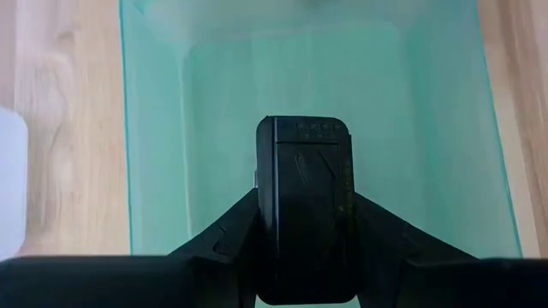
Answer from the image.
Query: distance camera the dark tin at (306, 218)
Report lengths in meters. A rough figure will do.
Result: It's 0.08 meters away.
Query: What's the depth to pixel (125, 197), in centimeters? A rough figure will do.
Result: About 20 centimeters.
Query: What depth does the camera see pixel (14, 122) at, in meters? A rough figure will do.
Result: Its depth is about 0.20 meters.
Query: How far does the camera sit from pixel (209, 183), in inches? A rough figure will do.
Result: About 8 inches from the camera.
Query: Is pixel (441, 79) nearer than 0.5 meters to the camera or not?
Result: yes
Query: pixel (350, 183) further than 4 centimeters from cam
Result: yes
